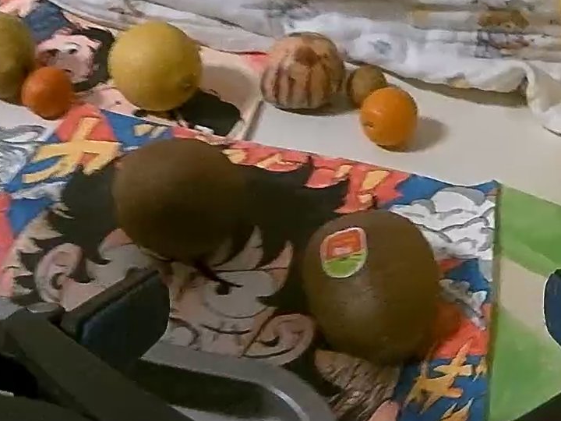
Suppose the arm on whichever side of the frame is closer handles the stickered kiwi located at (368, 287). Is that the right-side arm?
yes
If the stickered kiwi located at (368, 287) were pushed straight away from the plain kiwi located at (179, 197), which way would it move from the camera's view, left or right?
right
